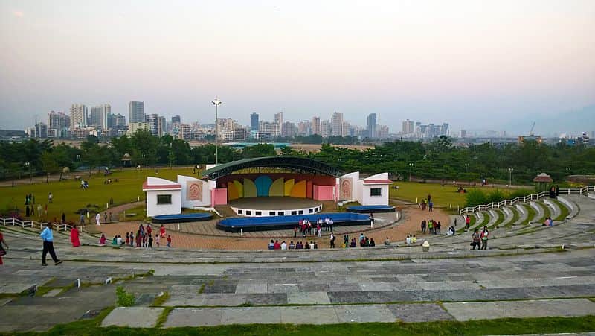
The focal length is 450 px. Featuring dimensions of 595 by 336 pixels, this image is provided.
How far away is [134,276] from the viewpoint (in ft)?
44.3

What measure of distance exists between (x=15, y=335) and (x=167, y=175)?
62.0m

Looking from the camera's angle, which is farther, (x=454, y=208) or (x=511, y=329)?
(x=454, y=208)

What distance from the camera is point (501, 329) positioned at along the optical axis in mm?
9070

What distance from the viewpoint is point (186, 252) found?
20.3m

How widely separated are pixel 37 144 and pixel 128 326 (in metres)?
73.7

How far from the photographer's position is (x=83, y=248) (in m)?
19.1

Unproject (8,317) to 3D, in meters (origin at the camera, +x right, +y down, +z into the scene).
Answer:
(-6.15, 3.18, 9.50)

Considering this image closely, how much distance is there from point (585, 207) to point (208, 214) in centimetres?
2776

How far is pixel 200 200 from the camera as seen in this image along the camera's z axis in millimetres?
39844

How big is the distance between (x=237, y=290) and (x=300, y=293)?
5.75 feet

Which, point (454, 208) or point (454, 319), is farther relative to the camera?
point (454, 208)

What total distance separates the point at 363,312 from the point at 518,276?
20.7 feet

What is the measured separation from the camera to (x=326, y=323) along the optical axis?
9.33m

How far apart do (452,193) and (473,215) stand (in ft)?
51.4

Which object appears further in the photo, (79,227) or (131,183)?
(131,183)

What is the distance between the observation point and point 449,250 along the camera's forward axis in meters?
19.1

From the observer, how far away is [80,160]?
77.9m

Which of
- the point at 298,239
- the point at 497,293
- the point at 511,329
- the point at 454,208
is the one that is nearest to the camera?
the point at 511,329

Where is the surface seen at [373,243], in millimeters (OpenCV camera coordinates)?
(4383, 4362, 25672)

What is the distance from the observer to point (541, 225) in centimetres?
2739

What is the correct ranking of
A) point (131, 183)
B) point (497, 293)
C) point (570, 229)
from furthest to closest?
1. point (131, 183)
2. point (570, 229)
3. point (497, 293)

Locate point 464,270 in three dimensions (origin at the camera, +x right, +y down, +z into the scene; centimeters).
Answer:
(545, 333, 1458)
